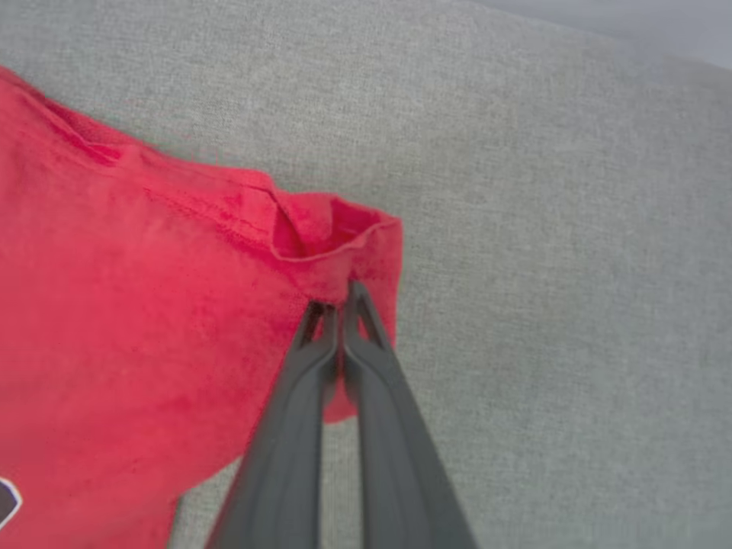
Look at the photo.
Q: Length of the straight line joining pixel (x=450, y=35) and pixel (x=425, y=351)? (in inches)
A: Around 6.7 in, point to point.
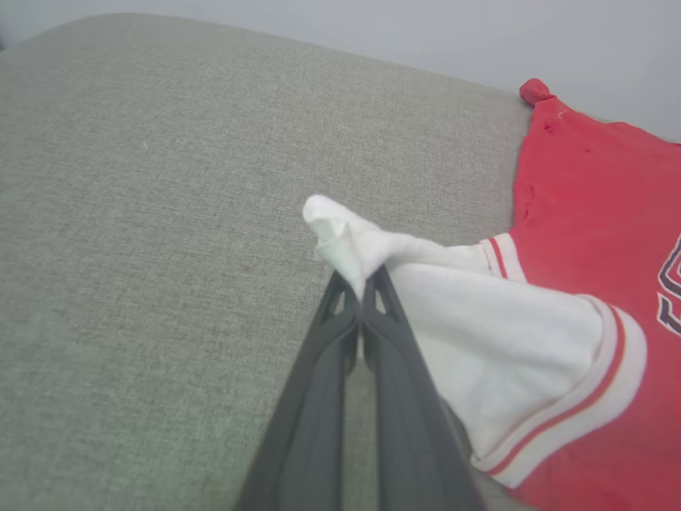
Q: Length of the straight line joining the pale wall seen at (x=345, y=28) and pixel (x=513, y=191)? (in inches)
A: Around 16.7 in, point to point.
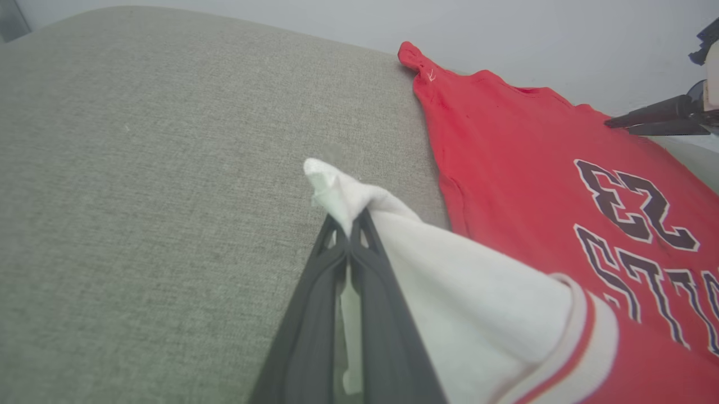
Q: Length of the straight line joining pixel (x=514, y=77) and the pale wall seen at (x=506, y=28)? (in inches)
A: Around 3.9 in, point to point.
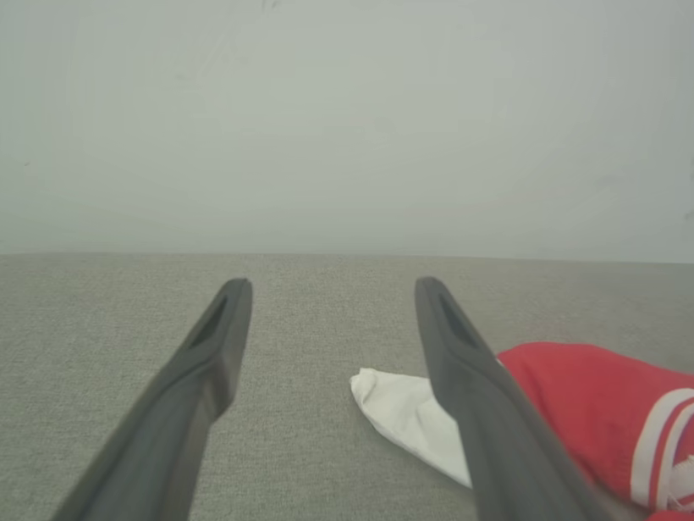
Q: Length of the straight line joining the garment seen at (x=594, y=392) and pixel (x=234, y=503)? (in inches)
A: Around 8.0 in, point to point.
